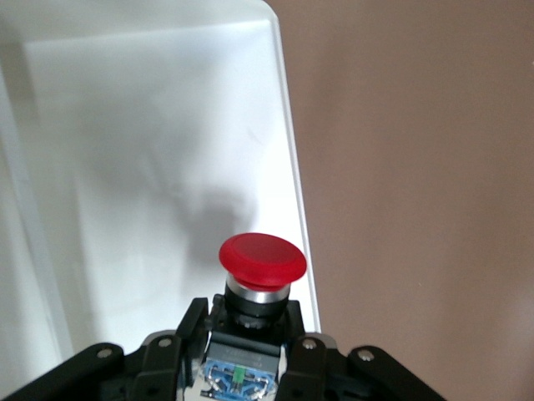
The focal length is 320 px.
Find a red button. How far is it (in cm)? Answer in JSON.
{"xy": [264, 262], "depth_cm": 13.6}
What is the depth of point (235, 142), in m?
0.230
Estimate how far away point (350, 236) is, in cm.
40.6
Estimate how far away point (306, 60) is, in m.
0.371
